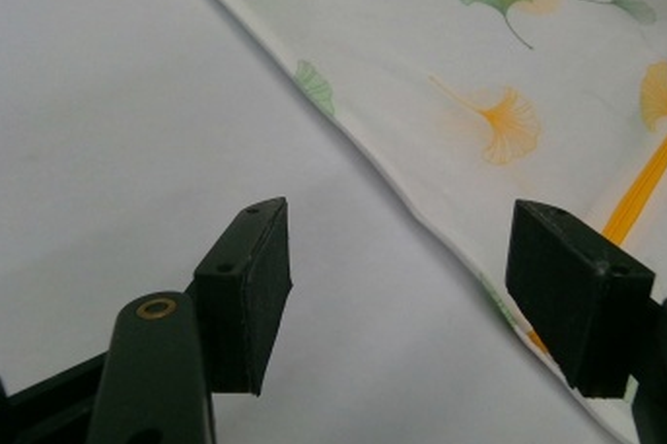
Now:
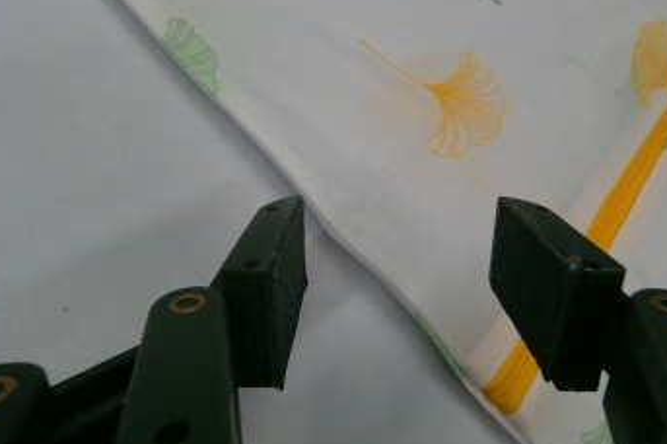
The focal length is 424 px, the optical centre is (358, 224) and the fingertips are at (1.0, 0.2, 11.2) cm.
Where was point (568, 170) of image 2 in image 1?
[589, 179]
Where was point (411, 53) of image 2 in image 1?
[467, 87]
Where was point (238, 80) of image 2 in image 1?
[347, 105]
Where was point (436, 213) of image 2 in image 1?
[491, 206]
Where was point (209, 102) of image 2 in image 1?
[326, 121]
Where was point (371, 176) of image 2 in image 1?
[443, 177]
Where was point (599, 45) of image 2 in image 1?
[613, 81]
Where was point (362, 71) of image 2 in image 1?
[432, 100]
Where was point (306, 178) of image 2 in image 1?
[398, 176]
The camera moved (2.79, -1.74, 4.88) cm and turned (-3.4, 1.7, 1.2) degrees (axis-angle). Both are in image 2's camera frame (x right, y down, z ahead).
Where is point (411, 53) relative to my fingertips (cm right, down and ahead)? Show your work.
Match in image 1: (467, 87)
Lens distortion: small
With the camera's turn undone = (467, 87) rotated by (3.4, -1.7, -1.2) degrees = (453, 58)
Disparity in x = 453 - 411 = 42 px
Pixels from centre = 453 - 358 = 95 px
Depth = (focal length * move right - pixels from centre * move ahead) / disparity = (424 * 2.79 - 95 * 4.88) / 42 = (1182.96 - 463.6) / 42 = 719.36 / 42 = 17.1 cm
Right of the camera = (x - centre x) * depth / focal length = (411 - 358) * 17.1 / 424 = 2.1 cm
Down from the camera = (y - centre y) * depth / focal length = (53 - 224) * 17.1 / 424 = -6.9 cm
Offset = (right, down, depth) - fingertips = (2.1, -6.9, 17.1) - (1.0, 0.2, 11.2) = (1.1, -7.1, 5.9) cm
Is that point where the fingertips would close? no
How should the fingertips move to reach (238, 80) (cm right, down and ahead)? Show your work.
Match in image 1: (347, 105)
Lens distortion: small
With the camera's turn undone = (347, 105) rotated by (3.4, -1.7, -1.2) degrees = (331, 78)
Disparity in x = 331 - 238 = 93 px
Pixels from centre = 331 - 358 = -27 px
Depth = (focal length * move right - pixels from centre * move ahead) / disparity = (424 * 2.79 - (-27) * 4.88) / 93 = (1182.96 - (-131.76)) / 93 = 1314.72 / 93 = 14.1 cm
Right of the camera = (x - centre x) * depth / focal length = (238 - 358) * 14.1 / 424 = -4.0 cm
Down from the camera = (y - centre y) * depth / focal length = (80 - 224) * 14.1 / 424 = -4.8 cm
Offset = (right, down, depth) - fingertips = (-4.0, -4.8, 14.1) - (1.0, 0.2, 11.2) = (-5.0, -5.0, 2.9) cm
Is that point where the fingertips would close? no
